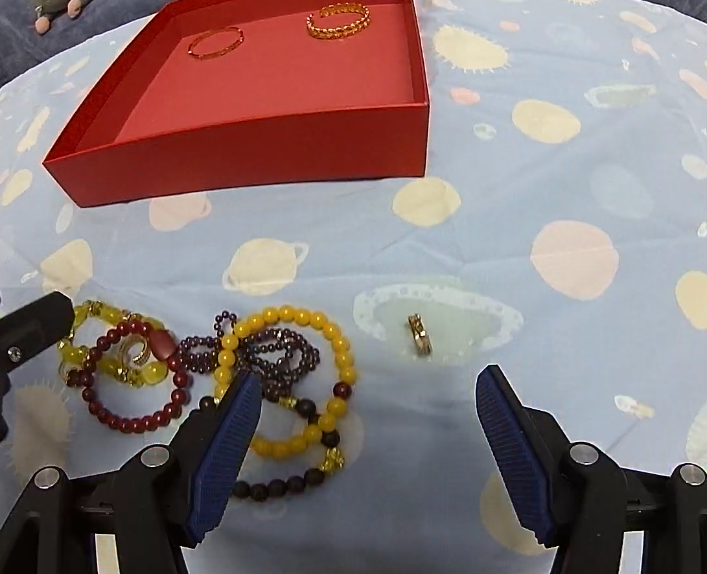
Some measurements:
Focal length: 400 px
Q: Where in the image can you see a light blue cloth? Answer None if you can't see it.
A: [592, 202]
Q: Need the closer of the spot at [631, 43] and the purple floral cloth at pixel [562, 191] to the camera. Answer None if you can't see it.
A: None
